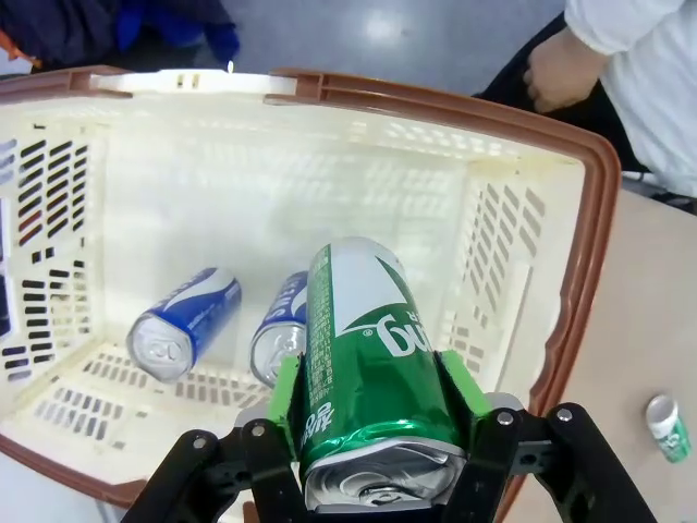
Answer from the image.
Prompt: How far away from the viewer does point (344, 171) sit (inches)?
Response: 13.5 inches

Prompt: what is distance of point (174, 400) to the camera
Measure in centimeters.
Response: 31.8 centimeters

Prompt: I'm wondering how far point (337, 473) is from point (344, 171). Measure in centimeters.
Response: 28.1 centimeters

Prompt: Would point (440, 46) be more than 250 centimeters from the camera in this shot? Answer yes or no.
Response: no

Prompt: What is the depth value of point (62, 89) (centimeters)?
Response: 13.6 centimeters

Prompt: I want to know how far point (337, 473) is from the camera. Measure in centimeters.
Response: 9.9 centimeters

